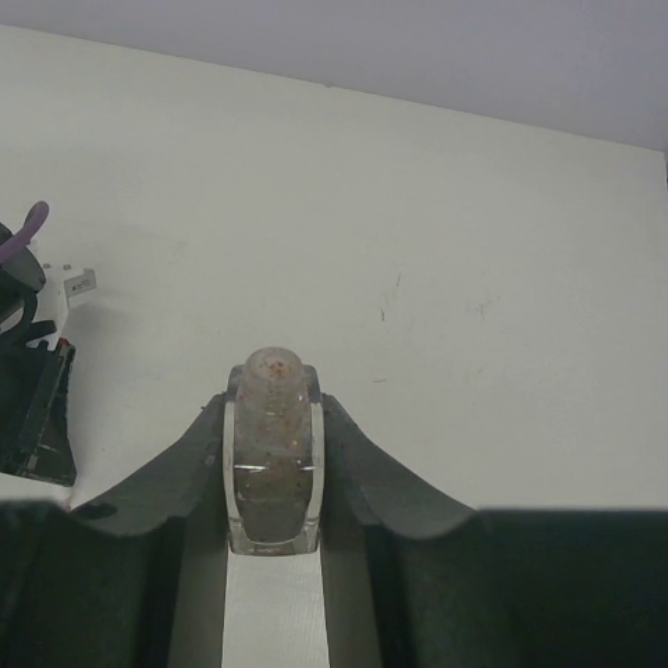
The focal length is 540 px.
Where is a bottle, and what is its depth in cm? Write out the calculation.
Position in the image: (274, 472)
Endpoints: (274, 347), (274, 554)
Apparent span = 554 - 347 = 207 px
True span ~ 4.6 cm
Distance from the camera = focal length * true span / apparent span = 540 * 4.6 / 207 = 12.0 cm
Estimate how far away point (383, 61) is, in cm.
60.2
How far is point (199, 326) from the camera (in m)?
0.528
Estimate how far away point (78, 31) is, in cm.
65.9
